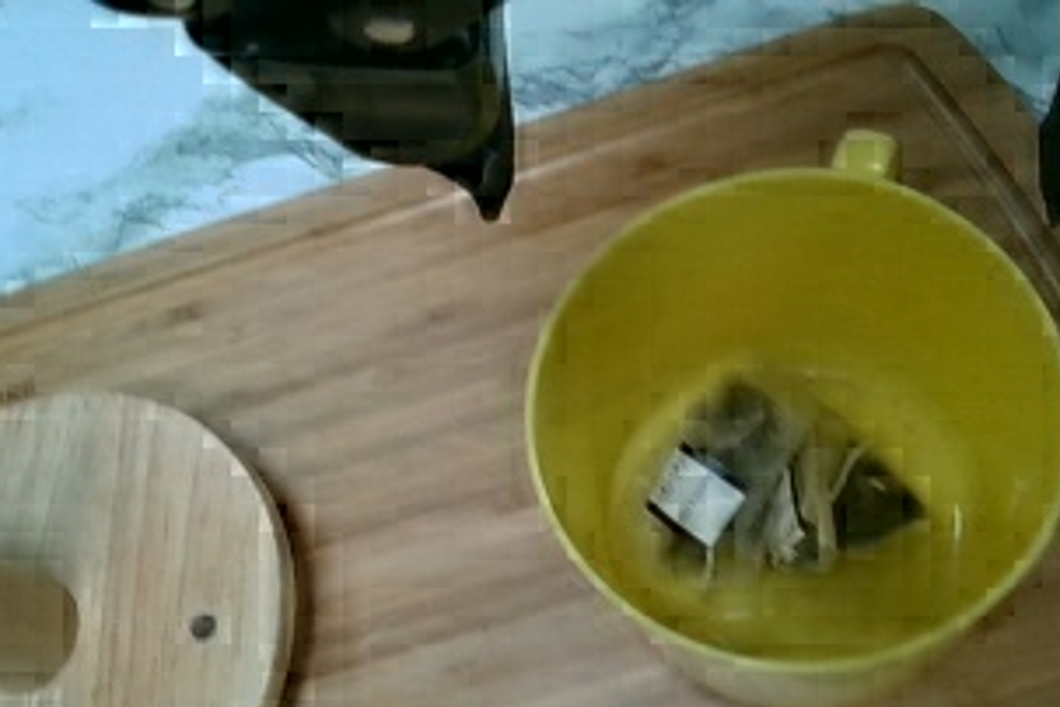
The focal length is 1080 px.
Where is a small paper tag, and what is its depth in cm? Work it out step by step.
Position in the image: (694, 498)
Edge pixels: (663, 475), (727, 523)
Span in pixels = sqrt((727 - 663)**2 + (523 - 475)**2) = 80 px
Physical span ~ 2.0 cm
Depth = focal length * physical span / span in pixels = 1080 * 2.0 / 80 = 27.0 cm
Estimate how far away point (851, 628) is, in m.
0.268
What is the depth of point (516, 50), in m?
0.399
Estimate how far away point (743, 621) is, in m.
0.274
